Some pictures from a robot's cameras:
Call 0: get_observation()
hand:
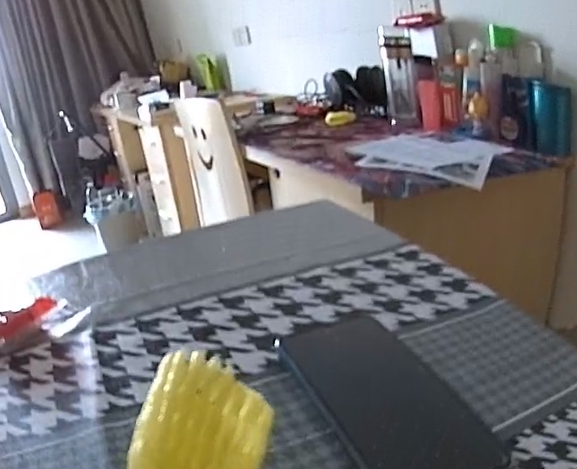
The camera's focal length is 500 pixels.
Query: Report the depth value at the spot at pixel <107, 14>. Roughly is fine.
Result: 3.4 m
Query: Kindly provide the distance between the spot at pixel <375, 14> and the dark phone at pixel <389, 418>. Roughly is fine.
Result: 1.4 m
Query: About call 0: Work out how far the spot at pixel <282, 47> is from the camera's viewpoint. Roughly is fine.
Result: 1.9 m
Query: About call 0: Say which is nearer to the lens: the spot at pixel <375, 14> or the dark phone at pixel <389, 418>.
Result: the dark phone at pixel <389, 418>
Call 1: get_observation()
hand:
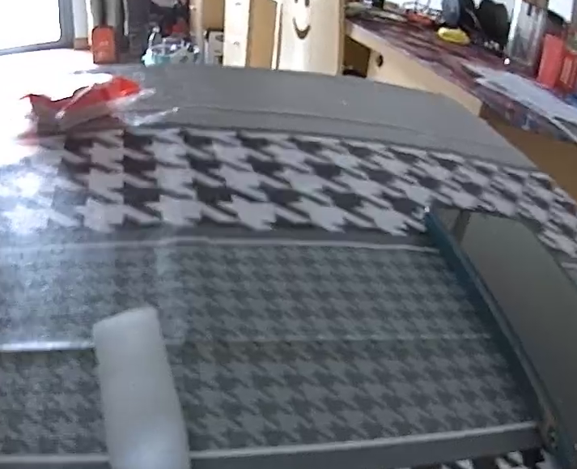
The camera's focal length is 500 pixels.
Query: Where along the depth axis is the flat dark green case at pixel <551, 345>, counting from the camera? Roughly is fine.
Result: 0.2 m
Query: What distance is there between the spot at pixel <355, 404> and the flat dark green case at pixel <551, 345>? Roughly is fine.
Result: 0.1 m
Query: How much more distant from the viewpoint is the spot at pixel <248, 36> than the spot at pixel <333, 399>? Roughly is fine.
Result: 1.5 m
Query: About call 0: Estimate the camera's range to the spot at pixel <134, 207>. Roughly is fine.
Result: 2.6 m
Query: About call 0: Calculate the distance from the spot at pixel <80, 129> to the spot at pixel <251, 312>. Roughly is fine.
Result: 3.1 m
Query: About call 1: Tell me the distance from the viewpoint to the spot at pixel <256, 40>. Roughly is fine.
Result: 1.7 m
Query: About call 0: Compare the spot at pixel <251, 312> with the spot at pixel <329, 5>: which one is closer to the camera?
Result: the spot at pixel <251, 312>
